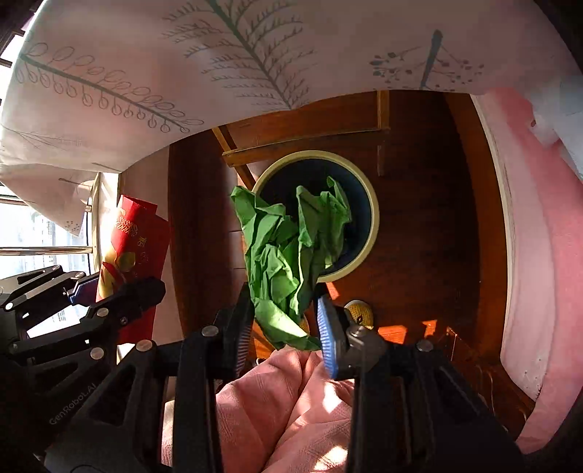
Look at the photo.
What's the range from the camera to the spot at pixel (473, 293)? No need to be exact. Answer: Looks like 19 in.
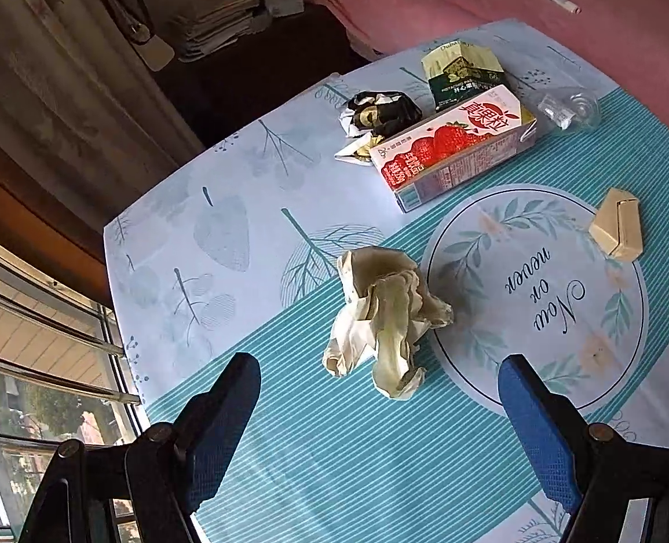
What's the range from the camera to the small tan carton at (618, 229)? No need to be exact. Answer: Looks like 9 in.
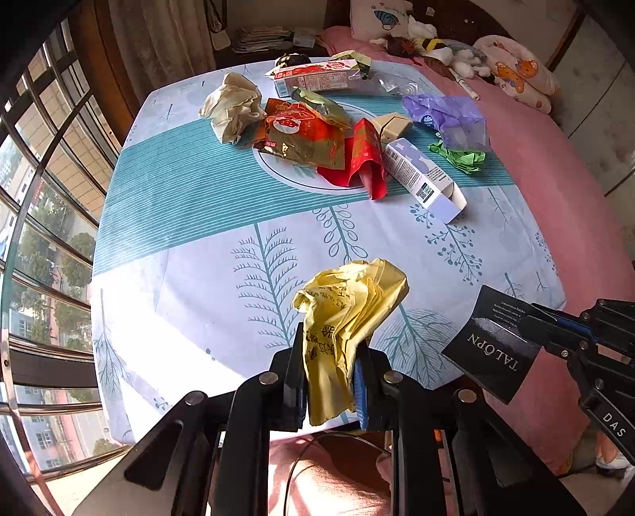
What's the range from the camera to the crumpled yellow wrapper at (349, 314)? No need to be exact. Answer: Looks like 4 in.
